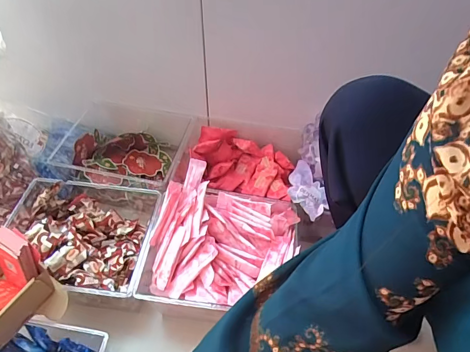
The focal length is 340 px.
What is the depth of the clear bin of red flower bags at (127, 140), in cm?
80.8
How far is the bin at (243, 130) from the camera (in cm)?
75.5
